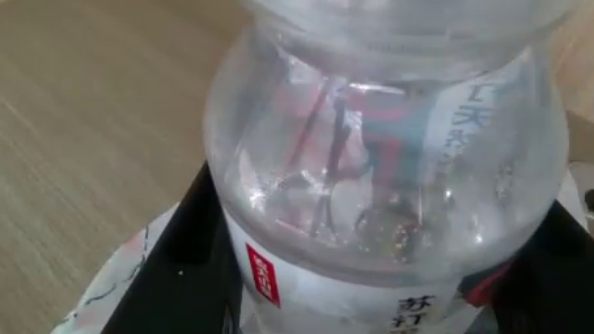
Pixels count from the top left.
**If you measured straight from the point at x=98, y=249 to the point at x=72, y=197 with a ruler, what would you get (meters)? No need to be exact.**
0.05 meters

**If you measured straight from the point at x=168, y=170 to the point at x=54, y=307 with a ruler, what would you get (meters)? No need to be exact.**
0.11 meters

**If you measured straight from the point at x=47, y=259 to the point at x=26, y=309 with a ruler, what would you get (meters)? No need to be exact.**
0.03 meters

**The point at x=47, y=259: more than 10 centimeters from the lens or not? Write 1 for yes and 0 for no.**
1

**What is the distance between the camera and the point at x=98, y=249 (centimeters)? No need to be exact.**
28 centimeters

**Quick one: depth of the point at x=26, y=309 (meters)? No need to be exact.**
0.26 meters

